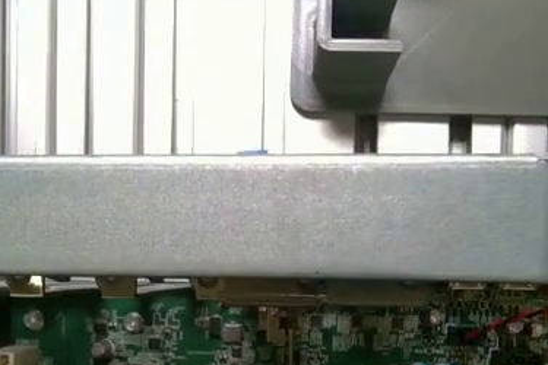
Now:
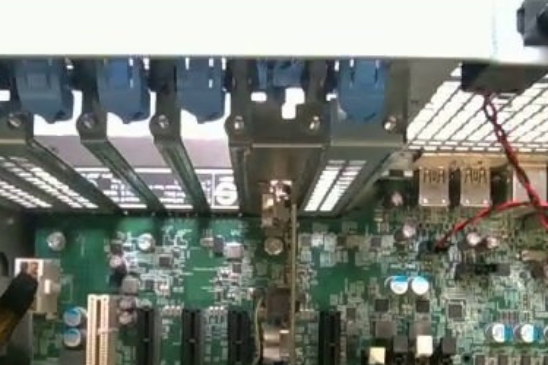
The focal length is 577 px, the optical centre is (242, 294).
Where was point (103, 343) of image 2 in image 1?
out of view
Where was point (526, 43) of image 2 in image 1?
out of view
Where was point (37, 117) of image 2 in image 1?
out of view
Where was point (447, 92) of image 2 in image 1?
hidden
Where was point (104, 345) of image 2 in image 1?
out of view
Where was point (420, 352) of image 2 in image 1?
out of view
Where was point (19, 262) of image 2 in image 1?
out of view
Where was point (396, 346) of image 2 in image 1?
out of view
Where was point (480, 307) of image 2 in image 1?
out of view
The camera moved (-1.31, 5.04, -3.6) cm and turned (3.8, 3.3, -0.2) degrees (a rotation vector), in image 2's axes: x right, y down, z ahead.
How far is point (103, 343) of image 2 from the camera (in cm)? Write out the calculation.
In image 1: out of view, so can't triangulate
Depth ≈ 25.2 cm
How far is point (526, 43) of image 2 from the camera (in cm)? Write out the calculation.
In image 1: out of view, so can't triangulate
Depth ≈ 11.4 cm
